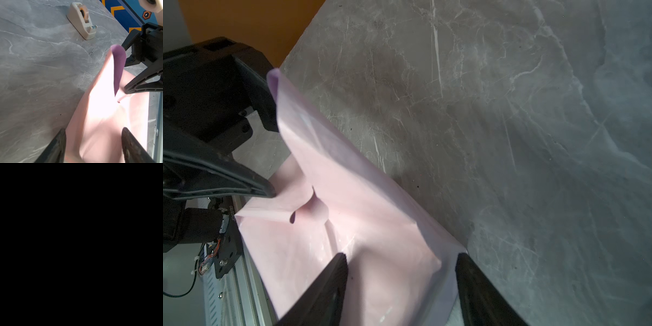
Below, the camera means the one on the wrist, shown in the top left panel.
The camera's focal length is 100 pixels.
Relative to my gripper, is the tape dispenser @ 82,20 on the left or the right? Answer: left
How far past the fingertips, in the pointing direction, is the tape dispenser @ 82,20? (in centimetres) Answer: 31.7
